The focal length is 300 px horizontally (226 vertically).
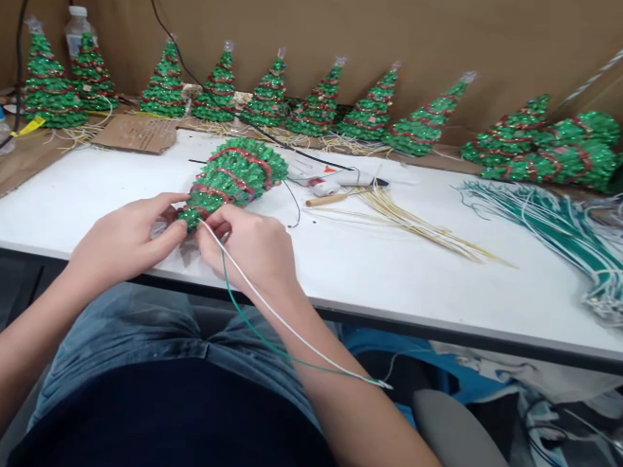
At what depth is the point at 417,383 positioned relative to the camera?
3.802 feet

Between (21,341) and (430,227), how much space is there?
1.455 ft

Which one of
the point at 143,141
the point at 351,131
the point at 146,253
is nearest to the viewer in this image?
the point at 146,253

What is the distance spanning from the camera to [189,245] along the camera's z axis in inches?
11.17

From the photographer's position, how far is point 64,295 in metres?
0.195

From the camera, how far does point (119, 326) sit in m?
0.391

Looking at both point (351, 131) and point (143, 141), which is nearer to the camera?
point (143, 141)

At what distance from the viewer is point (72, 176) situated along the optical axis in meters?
0.302

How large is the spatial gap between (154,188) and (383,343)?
61.3 cm

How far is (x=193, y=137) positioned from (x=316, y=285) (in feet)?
1.318

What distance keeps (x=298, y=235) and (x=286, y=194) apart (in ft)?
0.301

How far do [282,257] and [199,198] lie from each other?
11.5 cm

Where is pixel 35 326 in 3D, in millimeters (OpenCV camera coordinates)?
(-198, 96, 186)

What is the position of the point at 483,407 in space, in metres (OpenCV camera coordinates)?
(0.375, 0.541, 1.005)

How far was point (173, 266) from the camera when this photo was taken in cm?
26.1

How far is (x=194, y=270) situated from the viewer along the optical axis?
26.5cm

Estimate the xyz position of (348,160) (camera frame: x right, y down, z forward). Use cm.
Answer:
(6.1, -16.6, 54.8)

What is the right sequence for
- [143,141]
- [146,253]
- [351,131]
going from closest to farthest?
[146,253]
[143,141]
[351,131]

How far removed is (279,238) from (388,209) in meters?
0.251

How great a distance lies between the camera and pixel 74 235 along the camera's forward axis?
0.810ft

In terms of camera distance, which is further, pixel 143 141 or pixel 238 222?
pixel 143 141

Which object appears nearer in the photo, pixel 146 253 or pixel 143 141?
pixel 146 253

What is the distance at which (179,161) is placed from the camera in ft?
1.335
